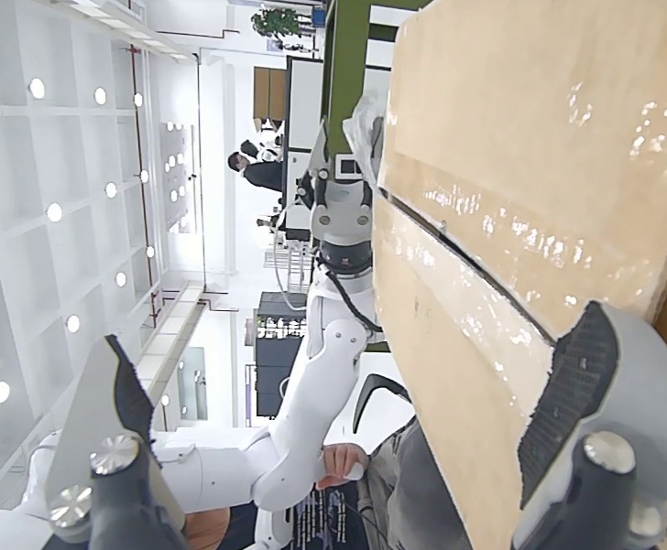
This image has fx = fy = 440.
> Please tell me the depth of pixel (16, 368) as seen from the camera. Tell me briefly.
Along the camera's viewing axis, pixel (16, 368) is 182.2 in out.
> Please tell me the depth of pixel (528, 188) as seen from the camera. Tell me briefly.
Along the camera's viewing axis, pixel (528, 188) is 5.6 in out.
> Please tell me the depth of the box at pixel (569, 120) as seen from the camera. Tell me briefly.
Along the camera's viewing axis, the box at pixel (569, 120) is 4.7 in out.
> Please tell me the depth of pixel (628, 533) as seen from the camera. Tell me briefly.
Along the camera's viewing axis, pixel (628, 533) is 2.5 in out.
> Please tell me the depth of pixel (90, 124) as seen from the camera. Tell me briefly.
Along the camera's viewing axis, pixel (90, 124) is 228.9 in out.
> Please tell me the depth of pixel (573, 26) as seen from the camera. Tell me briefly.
Along the camera's viewing axis, pixel (573, 26) is 4.6 in out.
